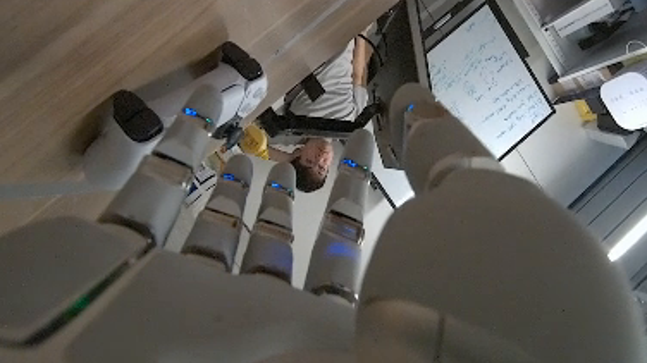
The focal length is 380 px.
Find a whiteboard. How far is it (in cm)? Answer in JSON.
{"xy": [486, 90], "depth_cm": 230.8}
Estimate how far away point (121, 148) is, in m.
0.26
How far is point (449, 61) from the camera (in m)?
2.29
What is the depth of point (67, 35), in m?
0.18
